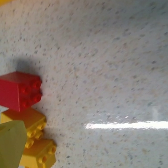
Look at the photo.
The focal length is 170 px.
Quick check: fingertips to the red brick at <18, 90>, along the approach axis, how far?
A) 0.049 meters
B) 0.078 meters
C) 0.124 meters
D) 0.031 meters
B) 0.078 meters
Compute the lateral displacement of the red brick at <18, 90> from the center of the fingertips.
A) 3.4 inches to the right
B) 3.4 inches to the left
B) 3.4 inches to the left
